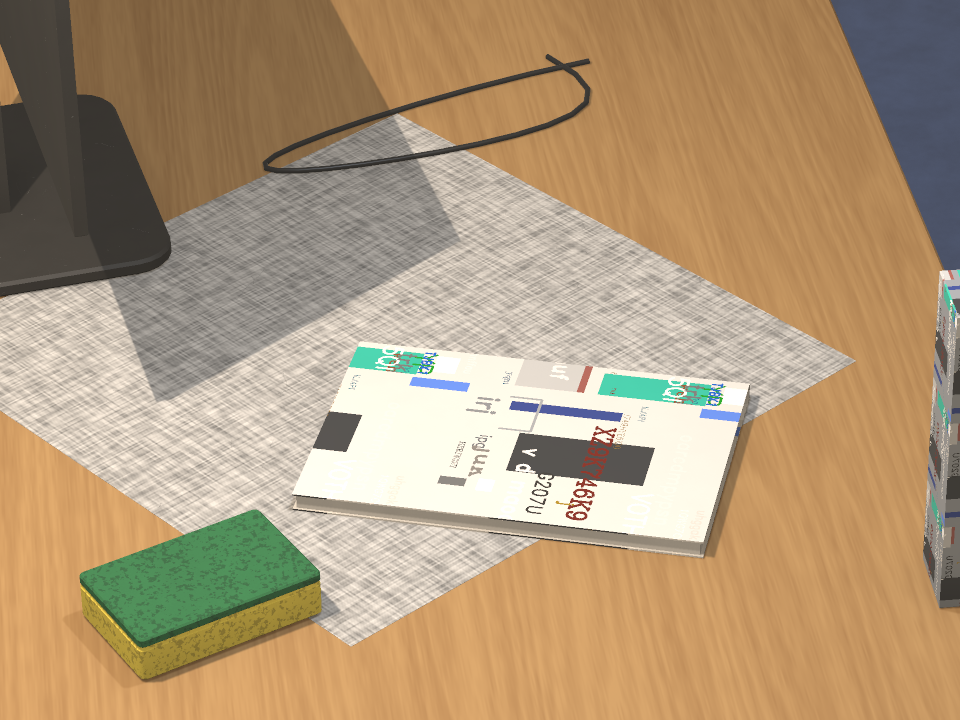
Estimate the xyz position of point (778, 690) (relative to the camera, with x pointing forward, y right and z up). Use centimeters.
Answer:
(207.9, 15.8, -17.5)

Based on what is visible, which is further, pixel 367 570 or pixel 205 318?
pixel 205 318

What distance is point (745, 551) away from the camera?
218.3 cm

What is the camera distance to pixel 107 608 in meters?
2.104

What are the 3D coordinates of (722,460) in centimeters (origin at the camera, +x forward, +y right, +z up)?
(223.7, 13.8, -5.7)

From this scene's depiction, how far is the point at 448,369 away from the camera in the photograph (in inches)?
91.31

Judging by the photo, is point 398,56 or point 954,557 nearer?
point 954,557

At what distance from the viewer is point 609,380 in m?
2.307

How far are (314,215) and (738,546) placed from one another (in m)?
0.437

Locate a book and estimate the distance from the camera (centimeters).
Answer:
[526, 449], 224.9 centimeters

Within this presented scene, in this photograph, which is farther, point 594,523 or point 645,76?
point 645,76

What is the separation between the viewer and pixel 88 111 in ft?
8.475

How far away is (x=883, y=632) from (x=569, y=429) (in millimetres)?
246

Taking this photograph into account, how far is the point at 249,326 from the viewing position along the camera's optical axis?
2382mm

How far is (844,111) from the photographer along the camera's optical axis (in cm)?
258.8

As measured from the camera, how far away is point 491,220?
2.480m

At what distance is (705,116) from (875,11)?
171.6 centimetres

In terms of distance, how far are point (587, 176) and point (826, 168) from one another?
154 millimetres
